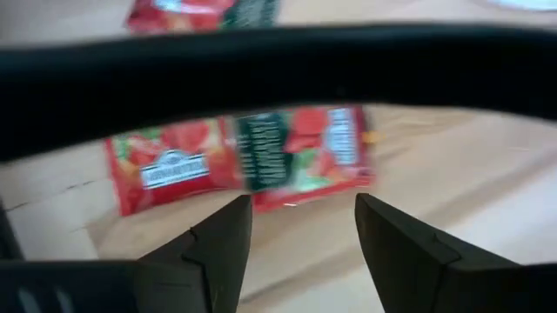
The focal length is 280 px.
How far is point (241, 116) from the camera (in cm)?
16.6
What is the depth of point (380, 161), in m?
0.19
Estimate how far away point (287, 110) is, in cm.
17.2
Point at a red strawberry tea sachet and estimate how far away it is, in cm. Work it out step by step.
Location: (302, 144)
Opposite edges: (242, 165), (368, 144)
Size in the image = √((368 - 242)² + (165 - 144)²) = 128 px
Real size ≈ 8.4 cm
Depth = focal length · real size / size in the image = 280 · 8.4 / 128 = 18.4 cm
